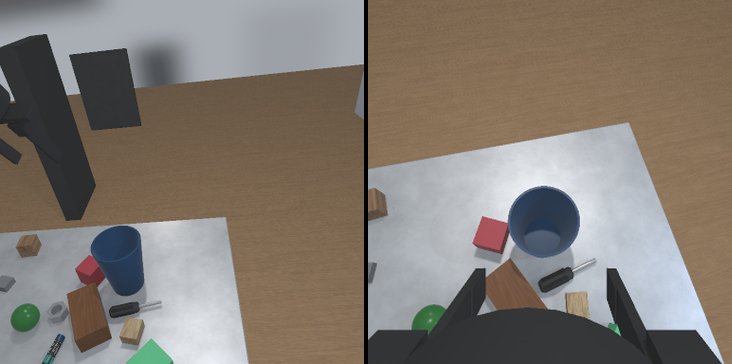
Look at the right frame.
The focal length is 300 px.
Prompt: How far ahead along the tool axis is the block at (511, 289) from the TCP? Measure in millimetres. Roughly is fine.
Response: About 268 mm, forward only.

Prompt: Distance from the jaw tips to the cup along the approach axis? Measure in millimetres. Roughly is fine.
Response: Approximately 348 mm.

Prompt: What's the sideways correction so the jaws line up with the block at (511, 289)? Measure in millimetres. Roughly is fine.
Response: That's 60 mm left.

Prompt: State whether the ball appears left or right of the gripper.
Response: Hmm, left.

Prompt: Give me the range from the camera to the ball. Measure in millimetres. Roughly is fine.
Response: Its depth is about 384 mm.

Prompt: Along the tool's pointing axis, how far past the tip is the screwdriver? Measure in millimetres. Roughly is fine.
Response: The screwdriver is 298 mm ahead.

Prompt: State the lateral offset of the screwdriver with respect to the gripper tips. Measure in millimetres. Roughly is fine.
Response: About 10 mm right.

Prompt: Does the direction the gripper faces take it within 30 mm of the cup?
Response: no

